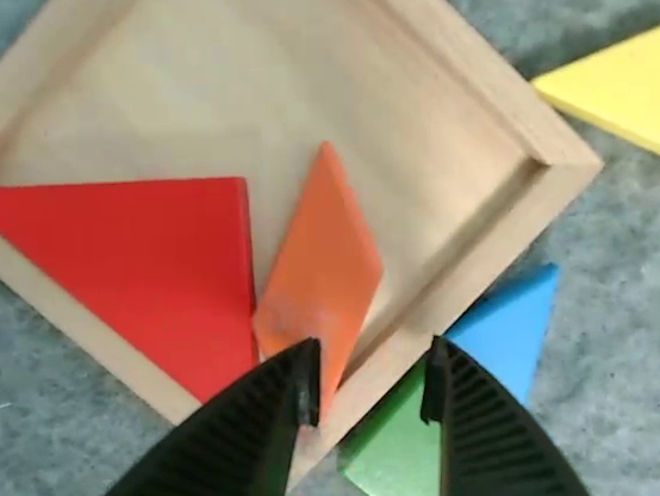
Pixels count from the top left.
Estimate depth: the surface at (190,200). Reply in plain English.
It's roughly 0.130 m from the lens.

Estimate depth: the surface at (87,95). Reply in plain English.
It's roughly 0.134 m from the lens.

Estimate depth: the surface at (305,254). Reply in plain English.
It's roughly 0.127 m from the lens.

